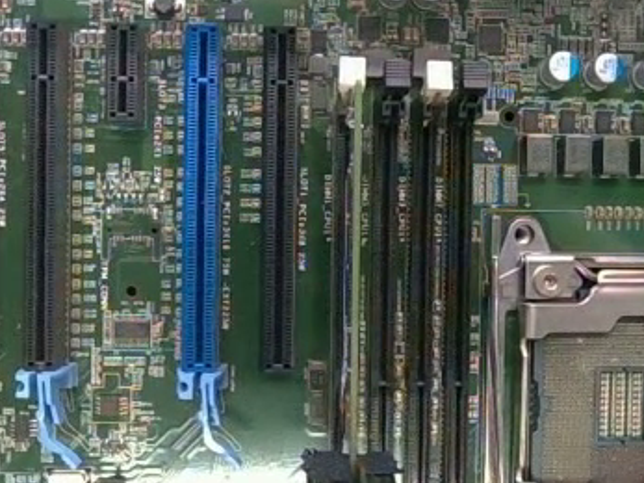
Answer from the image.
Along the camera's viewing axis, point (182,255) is 0.192m out.
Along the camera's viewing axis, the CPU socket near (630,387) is 0.202m out.
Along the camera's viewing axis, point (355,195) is 0.197m out.
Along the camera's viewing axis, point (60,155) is 0.197m out.
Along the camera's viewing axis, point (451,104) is 0.192m out.
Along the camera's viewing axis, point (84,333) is 0.199m out.
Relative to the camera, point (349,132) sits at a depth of 0.196m.
